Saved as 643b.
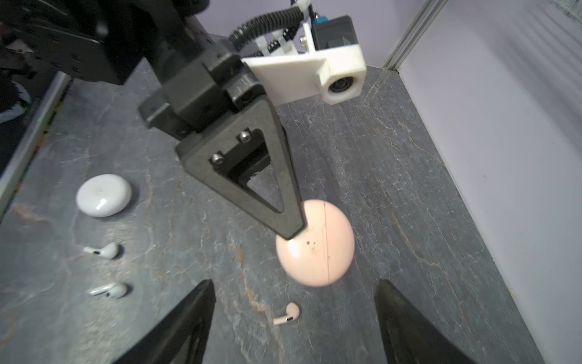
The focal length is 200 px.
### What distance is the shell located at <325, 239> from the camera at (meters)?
The shell located at <325, 239> sits about 0.13 m away.

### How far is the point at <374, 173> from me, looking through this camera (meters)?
The depth is 0.40 m.

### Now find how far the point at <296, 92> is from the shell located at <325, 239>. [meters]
My estimate is 0.10 m.

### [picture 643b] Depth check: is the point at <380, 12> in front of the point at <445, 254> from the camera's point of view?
no

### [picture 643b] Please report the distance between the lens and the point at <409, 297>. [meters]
Close to 0.30 m.

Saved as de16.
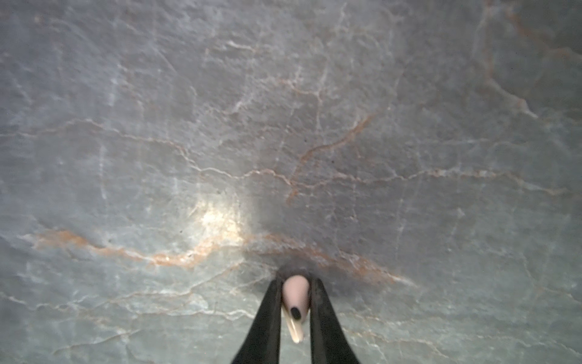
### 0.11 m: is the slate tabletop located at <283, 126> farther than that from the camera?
no

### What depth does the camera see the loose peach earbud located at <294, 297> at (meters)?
0.09 m from the camera.

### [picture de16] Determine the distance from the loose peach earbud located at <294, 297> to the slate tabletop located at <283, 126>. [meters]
Roughly 0.07 m.

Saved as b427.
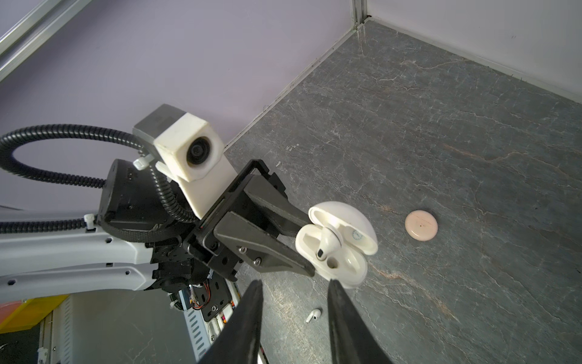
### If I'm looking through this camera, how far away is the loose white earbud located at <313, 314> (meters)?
0.37 m from the camera.

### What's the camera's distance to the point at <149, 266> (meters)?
Close to 0.28 m.

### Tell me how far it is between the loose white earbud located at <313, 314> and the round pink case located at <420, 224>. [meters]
Just about 0.24 m.

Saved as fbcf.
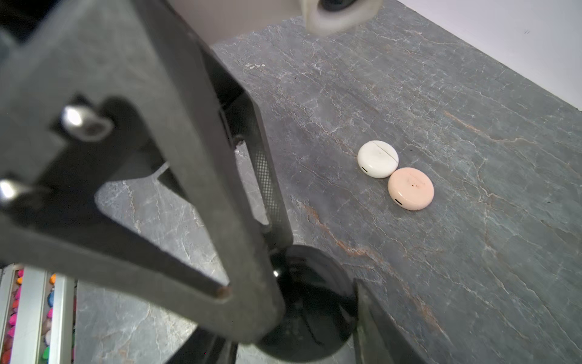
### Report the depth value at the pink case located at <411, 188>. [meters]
I'd estimate 0.23 m.

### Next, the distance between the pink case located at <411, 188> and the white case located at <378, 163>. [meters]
Just about 0.05 m.

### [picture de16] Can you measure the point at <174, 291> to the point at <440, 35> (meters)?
I'd say 0.15 m.

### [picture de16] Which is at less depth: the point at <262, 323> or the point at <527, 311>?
It looks like the point at <262, 323> is nearer.

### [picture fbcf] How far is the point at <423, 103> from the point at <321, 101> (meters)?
I get 0.16 m.

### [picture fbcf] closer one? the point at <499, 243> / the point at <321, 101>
The point at <499, 243> is nearer the lens.

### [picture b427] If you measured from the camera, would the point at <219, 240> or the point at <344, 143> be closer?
the point at <219, 240>

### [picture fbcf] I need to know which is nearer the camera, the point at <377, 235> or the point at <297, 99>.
The closer one is the point at <377, 235>.

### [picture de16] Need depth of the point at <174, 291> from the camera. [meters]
Close to 0.10 m.

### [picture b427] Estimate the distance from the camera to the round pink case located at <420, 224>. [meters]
0.35 m from the camera.

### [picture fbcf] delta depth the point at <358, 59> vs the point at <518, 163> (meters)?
By about 0.12 m.

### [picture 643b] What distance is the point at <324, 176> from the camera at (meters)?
Depth: 0.36 m.

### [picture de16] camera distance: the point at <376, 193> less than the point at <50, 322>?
yes

